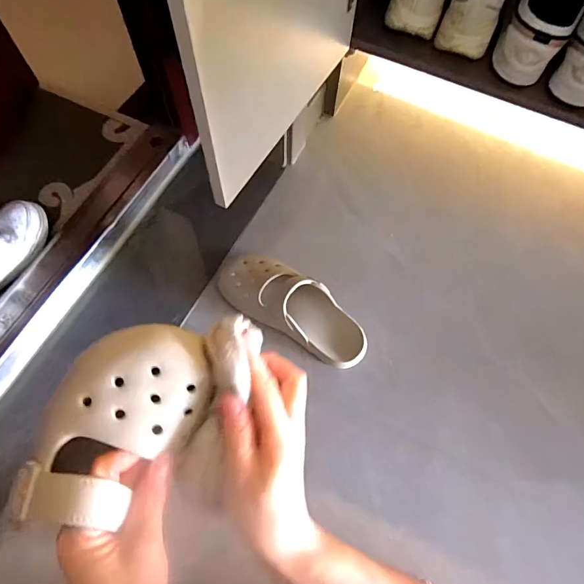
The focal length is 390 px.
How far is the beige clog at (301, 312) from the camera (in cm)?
60.7
